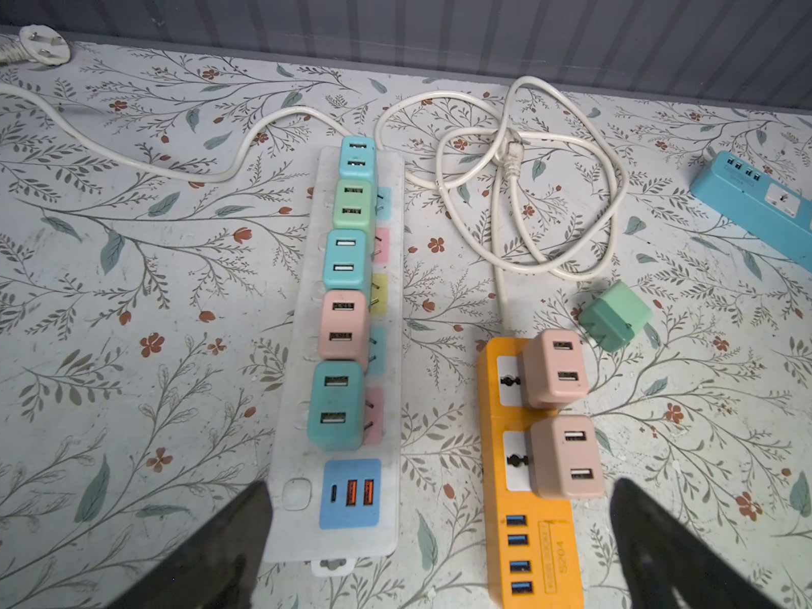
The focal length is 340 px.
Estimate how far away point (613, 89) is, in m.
0.503
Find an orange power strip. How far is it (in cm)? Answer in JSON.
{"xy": [491, 412], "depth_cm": 23.5}
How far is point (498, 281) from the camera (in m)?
0.306
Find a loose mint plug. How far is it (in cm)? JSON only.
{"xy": [613, 315], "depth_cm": 28.4}
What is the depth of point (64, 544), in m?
0.200
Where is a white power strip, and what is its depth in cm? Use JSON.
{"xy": [291, 369], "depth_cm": 22.9}
